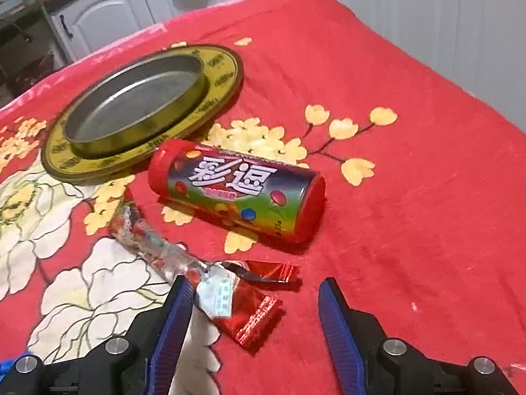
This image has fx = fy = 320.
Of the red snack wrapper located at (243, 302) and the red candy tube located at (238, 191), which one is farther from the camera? The red candy tube.
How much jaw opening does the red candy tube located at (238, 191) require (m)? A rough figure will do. Roughly 0.03m.
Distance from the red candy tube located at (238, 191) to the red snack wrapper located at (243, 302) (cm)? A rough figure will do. Roughly 5cm.
